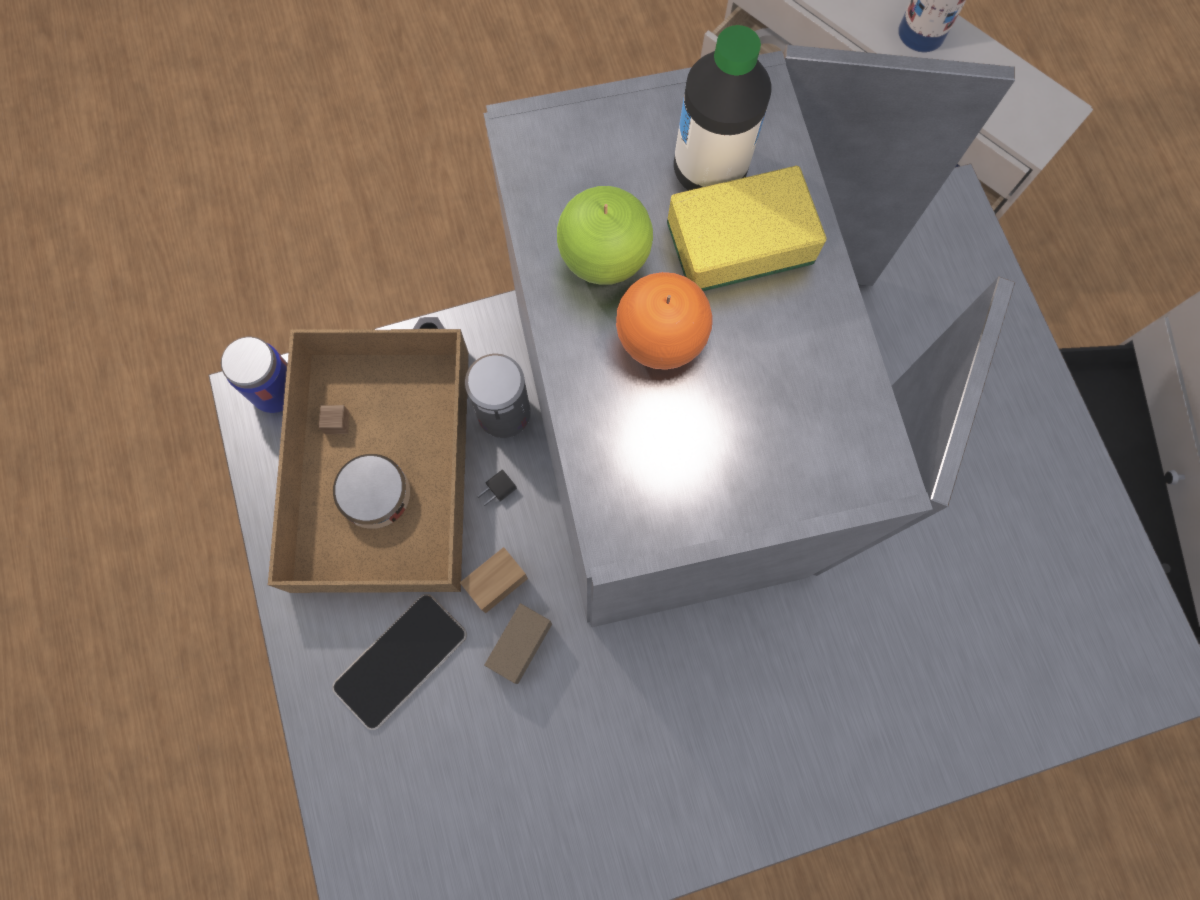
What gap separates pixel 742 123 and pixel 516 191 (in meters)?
0.196

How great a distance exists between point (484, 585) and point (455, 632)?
0.234 ft

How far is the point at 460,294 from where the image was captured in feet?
6.870

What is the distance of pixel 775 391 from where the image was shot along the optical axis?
0.698 meters

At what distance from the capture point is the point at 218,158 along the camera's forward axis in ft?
7.152

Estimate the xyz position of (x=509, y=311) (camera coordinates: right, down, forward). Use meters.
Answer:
(-0.116, -0.177, 1.153)

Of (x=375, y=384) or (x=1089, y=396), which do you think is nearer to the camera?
(x=375, y=384)

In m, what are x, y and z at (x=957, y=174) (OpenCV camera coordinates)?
(0.481, -0.371, 1.214)

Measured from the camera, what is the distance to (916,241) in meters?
1.187

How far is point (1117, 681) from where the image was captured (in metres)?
1.041

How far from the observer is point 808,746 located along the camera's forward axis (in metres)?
1.018

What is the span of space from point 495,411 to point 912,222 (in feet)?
1.681

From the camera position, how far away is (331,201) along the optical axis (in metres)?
2.153

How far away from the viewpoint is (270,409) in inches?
43.07

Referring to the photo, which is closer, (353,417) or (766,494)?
(766,494)

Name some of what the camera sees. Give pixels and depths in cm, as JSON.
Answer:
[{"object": "can", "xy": [498, 395], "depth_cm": 99.4}]

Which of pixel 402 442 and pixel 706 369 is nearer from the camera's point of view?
pixel 706 369

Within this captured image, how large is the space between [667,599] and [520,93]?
1703 mm
